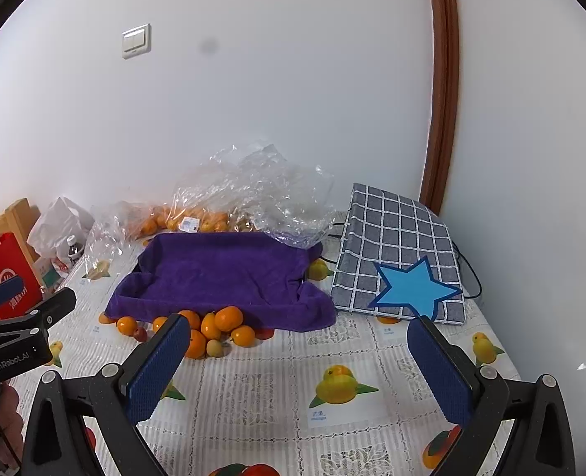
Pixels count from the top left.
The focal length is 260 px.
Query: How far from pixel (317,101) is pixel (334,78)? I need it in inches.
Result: About 2.9 in
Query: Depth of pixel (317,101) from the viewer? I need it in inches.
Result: About 22.2 in
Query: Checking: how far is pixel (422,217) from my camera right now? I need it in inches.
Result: About 20.7 in
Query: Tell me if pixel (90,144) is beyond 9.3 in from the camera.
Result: Yes
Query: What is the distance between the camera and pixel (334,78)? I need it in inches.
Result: About 21.0 in
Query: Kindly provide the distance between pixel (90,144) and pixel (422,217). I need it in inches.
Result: About 37.2 in
